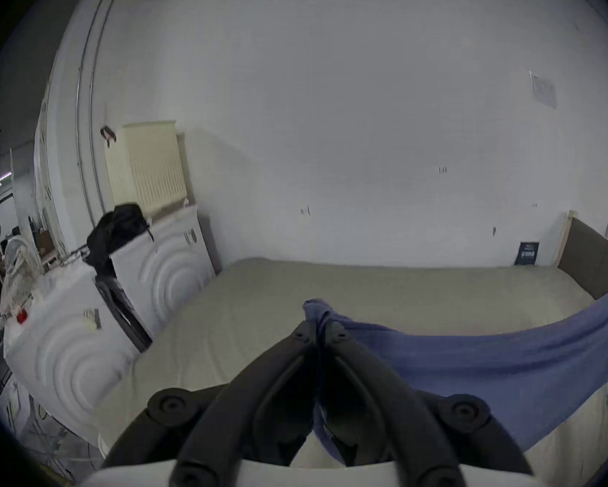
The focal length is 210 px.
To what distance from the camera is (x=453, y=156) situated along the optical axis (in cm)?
68.3

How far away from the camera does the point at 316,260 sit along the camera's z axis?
43.32 inches

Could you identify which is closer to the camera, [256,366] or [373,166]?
[256,366]

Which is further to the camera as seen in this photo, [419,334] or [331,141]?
[331,141]

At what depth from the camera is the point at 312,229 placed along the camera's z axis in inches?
40.62

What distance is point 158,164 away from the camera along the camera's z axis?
847 mm

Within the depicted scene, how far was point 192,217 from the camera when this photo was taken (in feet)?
3.327

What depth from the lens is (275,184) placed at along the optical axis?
38.51 inches

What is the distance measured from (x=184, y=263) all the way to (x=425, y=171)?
123.1 cm

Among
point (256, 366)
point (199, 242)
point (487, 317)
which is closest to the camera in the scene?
point (256, 366)

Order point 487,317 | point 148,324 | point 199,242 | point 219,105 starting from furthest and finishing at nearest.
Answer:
point 199,242
point 219,105
point 148,324
point 487,317

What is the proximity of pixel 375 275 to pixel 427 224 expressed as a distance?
34.5 centimetres

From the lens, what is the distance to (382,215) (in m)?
0.897

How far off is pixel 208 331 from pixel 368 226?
0.817 metres

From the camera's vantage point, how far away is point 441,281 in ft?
2.520

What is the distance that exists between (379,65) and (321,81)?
25.9cm

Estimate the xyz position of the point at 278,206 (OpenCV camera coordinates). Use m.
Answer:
(-0.130, -0.186, 1.025)

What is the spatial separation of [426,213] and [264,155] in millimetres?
814

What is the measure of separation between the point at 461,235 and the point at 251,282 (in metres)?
1.043

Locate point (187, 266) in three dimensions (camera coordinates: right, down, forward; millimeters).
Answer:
(-611, 125, 981)

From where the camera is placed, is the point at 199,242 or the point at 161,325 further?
the point at 199,242

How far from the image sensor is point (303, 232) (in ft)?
3.452

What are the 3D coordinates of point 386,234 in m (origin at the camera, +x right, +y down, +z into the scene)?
(0.393, -0.040, 0.930)
